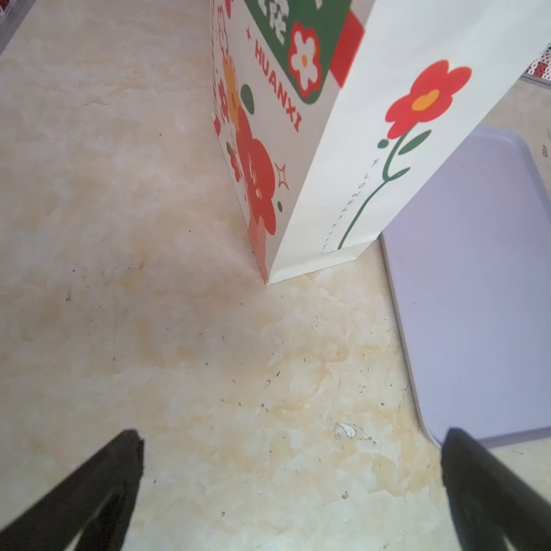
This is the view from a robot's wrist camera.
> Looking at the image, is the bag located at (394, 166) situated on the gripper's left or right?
right
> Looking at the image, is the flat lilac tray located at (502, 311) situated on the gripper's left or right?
right
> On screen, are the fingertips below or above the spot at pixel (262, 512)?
above
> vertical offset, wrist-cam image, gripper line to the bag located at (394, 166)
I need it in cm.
up: 5.7 cm
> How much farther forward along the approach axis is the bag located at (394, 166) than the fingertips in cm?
13.1 cm
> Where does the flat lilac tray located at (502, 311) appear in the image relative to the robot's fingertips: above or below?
above
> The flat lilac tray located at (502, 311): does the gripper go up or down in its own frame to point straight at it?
down
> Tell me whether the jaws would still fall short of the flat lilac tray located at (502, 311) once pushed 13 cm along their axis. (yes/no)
yes
